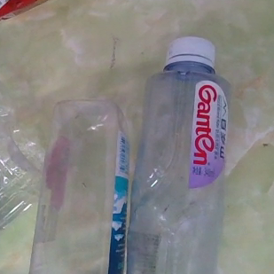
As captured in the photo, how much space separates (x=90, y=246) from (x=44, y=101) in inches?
5.43

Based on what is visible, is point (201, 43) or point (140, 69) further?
point (140, 69)

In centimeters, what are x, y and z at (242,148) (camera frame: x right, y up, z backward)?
(7.1, -0.8, -24.4)

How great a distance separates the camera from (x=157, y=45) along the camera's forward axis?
10.86 inches

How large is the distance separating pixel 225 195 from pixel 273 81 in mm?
87

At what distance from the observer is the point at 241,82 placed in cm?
25.5

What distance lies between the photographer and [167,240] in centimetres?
19.2

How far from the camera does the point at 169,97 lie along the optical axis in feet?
0.69

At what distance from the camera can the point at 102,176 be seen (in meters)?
0.21

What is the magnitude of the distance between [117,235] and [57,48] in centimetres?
17.3

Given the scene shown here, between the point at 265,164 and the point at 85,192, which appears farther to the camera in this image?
the point at 265,164

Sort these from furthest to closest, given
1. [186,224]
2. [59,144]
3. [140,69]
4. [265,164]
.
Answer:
[140,69] > [265,164] > [59,144] > [186,224]

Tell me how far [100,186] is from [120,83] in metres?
0.10

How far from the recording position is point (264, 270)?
0.22m

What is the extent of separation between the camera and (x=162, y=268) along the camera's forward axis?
0.19 m

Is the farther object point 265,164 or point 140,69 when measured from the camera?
point 140,69

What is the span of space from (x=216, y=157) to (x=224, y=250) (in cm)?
7.0

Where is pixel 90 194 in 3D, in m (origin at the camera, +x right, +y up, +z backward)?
(-0.028, -0.034, -0.206)

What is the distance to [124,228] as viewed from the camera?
0.709 ft

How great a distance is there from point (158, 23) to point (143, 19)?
1.4 centimetres

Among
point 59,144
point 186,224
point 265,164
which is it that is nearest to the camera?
point 186,224

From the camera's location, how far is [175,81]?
211mm

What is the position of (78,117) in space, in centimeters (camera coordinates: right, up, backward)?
(-3.8, 1.3, -22.0)
